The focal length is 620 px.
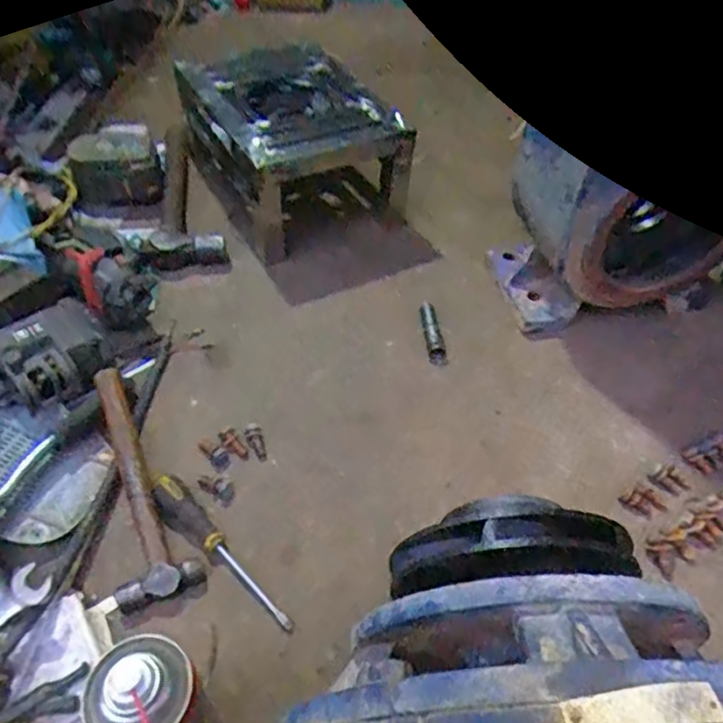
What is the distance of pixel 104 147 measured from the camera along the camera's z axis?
0.863 metres

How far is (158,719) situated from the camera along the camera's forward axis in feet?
1.155

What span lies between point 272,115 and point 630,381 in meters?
0.557

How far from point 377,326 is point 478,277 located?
0.544 ft

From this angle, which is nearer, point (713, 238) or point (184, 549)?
point (184, 549)

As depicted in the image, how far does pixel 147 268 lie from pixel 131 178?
0.179 meters

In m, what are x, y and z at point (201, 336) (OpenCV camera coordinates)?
(-0.193, -0.030, 0.747)

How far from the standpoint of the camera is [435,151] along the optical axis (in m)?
1.072

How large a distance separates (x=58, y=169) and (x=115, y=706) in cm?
72.5

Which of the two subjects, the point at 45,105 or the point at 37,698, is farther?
the point at 45,105

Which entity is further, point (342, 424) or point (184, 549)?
point (342, 424)

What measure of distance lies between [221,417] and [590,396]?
1.401 feet

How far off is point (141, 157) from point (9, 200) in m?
0.211

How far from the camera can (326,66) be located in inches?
34.72

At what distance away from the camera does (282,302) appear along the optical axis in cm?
78.9

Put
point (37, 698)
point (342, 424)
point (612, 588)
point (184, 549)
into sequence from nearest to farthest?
point (612, 588) → point (37, 698) → point (184, 549) → point (342, 424)

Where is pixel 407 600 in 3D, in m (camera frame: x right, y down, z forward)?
(0.026, 0.133, 0.343)

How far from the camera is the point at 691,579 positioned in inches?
23.26

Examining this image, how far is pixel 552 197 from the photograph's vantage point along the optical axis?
2.244ft

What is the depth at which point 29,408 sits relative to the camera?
2.074 ft

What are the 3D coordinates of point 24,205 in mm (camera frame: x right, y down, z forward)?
(-376, -174, 689)

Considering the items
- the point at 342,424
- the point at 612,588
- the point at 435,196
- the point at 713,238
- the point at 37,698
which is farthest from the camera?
the point at 435,196

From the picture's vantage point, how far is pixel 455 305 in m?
0.806
